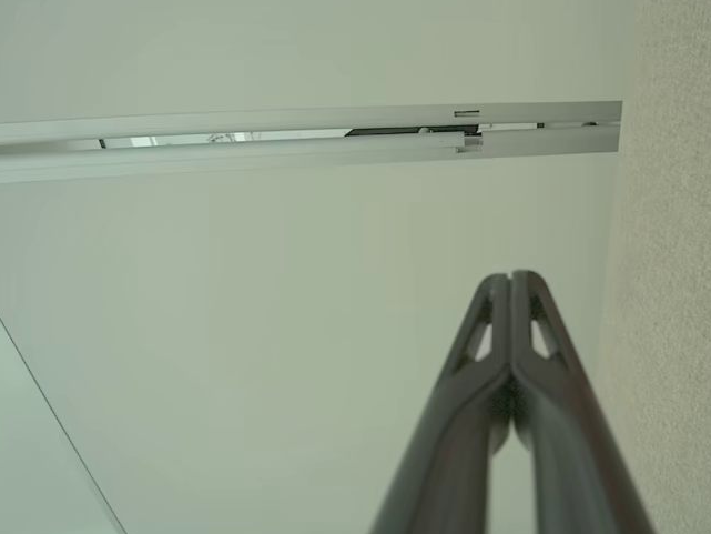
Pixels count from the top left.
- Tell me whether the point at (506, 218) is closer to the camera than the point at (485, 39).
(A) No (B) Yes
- (A)
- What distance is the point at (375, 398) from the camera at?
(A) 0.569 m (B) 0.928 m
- (B)
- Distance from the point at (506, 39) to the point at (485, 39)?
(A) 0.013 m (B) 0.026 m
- (B)
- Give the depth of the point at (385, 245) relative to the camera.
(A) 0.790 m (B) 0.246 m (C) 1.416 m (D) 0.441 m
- (A)
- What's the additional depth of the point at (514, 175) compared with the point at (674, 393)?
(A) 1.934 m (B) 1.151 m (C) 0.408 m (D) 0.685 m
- (C)
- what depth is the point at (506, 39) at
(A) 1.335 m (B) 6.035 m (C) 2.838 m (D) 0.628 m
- (D)
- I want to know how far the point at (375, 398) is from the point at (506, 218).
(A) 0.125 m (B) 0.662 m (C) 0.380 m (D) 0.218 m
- (C)
